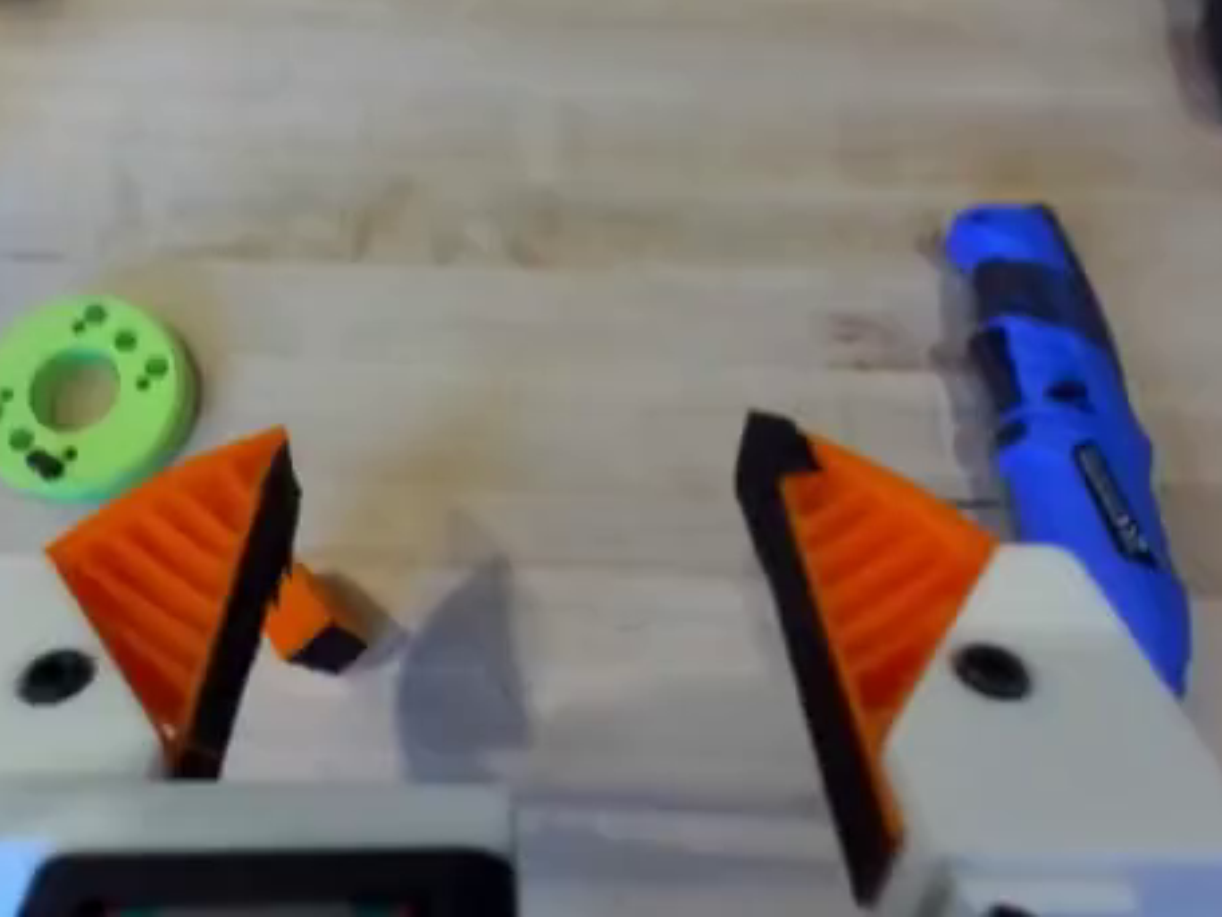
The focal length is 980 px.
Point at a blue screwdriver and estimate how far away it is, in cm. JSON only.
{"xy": [1062, 435], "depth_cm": 37.3}
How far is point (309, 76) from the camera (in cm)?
47.7
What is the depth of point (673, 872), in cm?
36.4
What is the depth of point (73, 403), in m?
0.418
